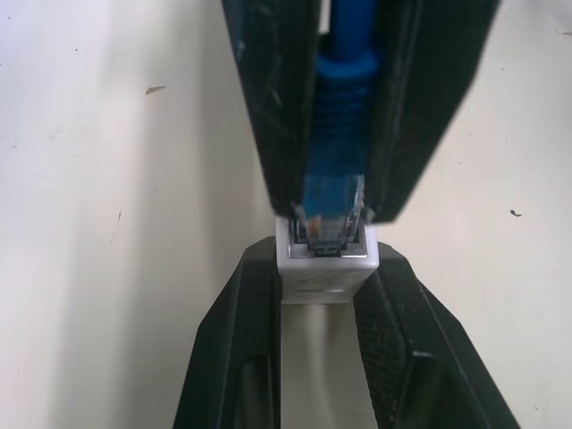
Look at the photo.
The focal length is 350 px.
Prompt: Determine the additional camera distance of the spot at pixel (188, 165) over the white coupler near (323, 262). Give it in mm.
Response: 41 millimetres

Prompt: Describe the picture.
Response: Black gripper fingers hold a blue cable's clear plug at a small white socket, which sits between another pair of black jaws above an off-white surface with a few dark marks.

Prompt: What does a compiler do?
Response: A compiler translates source code into a lower-level form, such as machine code, that a computer can run.

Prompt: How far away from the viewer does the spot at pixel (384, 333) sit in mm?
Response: 65 millimetres

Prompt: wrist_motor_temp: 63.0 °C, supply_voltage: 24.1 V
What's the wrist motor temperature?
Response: The wrist motor temperature is 63.0 °C.

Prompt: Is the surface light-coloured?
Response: Yes, it's off-white.

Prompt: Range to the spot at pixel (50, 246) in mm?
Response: 103 millimetres

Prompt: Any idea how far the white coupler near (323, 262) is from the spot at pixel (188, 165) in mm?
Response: 62 millimetres

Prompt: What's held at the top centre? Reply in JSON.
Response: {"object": "blue cable with a clear plug"}

